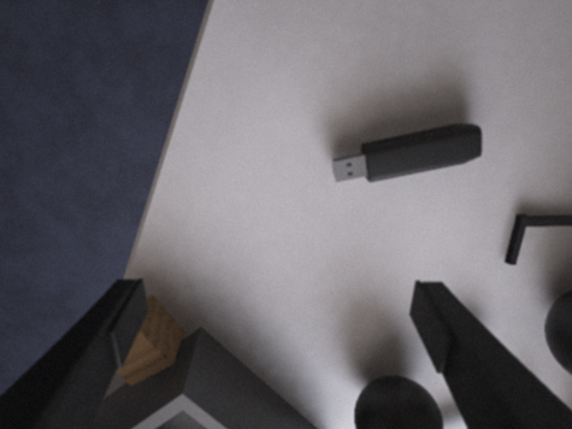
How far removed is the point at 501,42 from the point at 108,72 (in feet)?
2.941

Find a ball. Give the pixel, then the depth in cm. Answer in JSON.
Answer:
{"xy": [399, 422], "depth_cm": 16.8}

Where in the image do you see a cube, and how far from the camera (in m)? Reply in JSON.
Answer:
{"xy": [152, 345], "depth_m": 0.162}

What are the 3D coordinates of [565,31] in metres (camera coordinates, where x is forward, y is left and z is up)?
(0.145, -0.095, 0.062)

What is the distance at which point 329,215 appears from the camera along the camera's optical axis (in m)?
0.168

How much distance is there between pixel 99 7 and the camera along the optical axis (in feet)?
2.710

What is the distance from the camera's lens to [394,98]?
15.2 centimetres

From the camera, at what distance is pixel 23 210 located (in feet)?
3.225

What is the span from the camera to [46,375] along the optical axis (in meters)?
0.083

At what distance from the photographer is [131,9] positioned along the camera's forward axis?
829 millimetres

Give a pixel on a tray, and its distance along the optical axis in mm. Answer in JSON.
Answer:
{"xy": [212, 403], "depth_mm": 159}

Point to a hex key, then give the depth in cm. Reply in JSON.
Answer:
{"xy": [565, 221], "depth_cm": 16.7}

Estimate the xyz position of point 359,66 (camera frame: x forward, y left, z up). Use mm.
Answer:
(147, -26, 52)

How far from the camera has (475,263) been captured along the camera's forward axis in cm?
17.8

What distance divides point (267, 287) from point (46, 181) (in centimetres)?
97.8

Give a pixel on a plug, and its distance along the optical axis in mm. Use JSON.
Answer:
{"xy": [411, 153], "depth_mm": 147}

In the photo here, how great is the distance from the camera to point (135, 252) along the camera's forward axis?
0.172 metres
